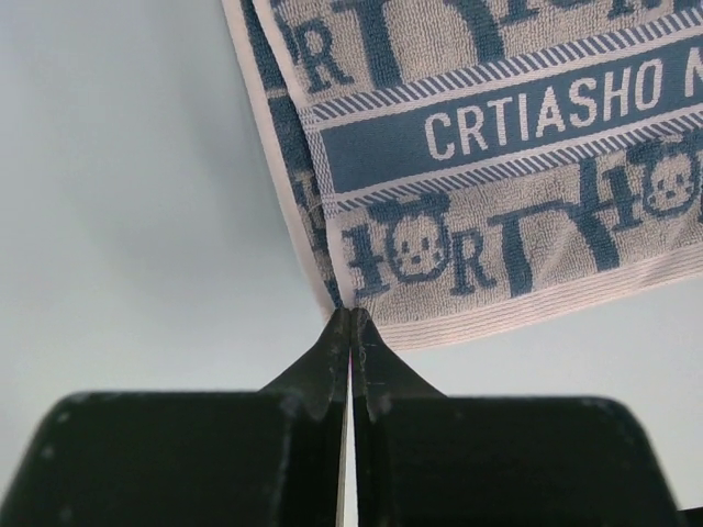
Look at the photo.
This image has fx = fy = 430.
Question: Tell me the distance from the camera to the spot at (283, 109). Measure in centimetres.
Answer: 16.1 centimeters

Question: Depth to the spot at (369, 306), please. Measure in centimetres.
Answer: 17.8 centimeters

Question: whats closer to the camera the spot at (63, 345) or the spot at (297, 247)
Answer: the spot at (297, 247)

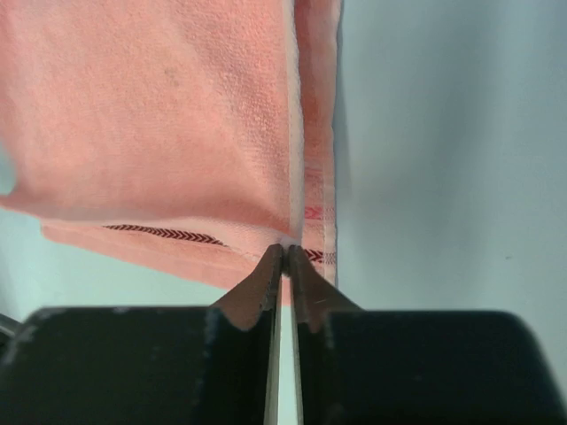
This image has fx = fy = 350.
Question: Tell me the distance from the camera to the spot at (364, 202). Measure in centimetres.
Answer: 20.2 centimeters

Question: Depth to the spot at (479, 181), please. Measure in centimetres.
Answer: 17.2 centimeters

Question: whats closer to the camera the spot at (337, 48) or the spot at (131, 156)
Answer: the spot at (337, 48)

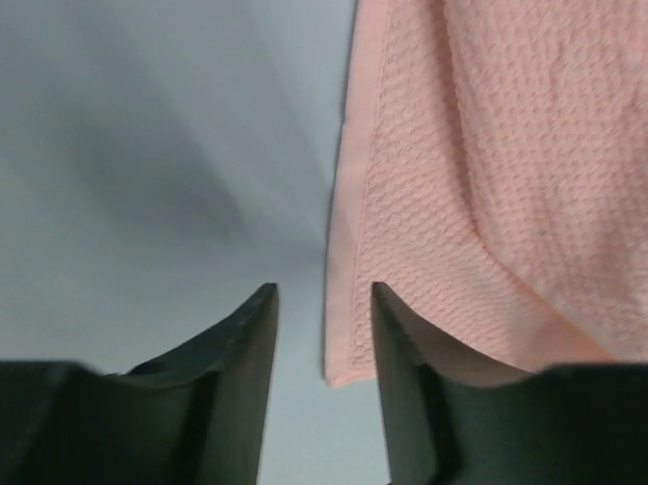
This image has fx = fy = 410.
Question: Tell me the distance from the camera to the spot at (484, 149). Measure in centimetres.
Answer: 15.8 centimeters

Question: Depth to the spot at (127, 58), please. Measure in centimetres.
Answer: 13.0 centimeters

